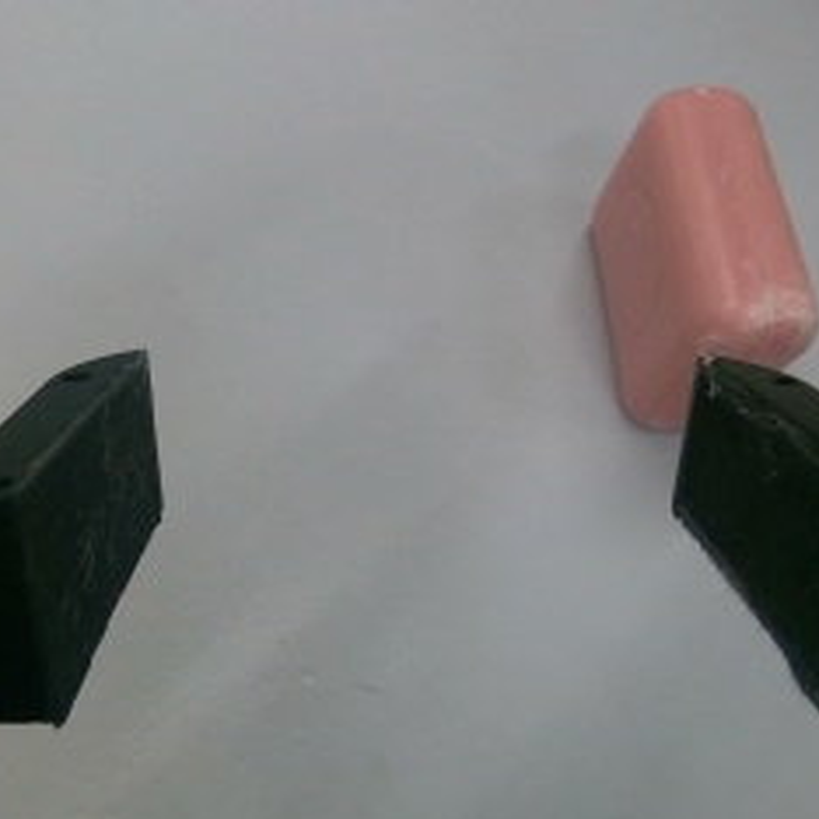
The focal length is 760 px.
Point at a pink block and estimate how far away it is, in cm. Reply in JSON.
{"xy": [698, 253], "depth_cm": 17.3}
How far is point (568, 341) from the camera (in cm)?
21.7
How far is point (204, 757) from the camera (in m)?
0.164
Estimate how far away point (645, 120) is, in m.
0.198
